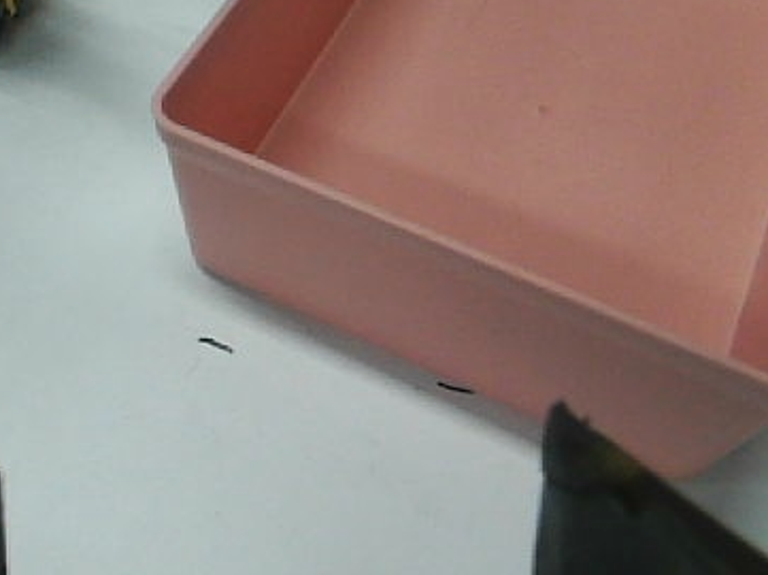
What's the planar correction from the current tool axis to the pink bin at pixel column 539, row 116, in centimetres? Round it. Right by 13 centimetres, then down by 5 centimetres
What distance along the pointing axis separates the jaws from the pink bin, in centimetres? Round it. About 39 centimetres
